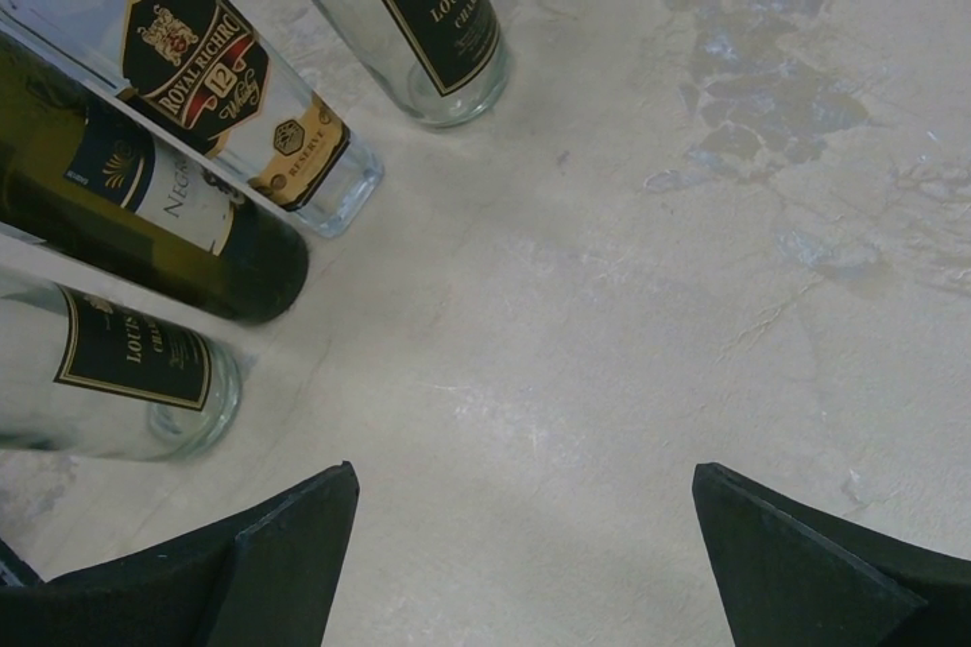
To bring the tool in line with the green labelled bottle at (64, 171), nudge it left.
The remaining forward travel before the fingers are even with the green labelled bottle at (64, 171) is 14 centimeters.
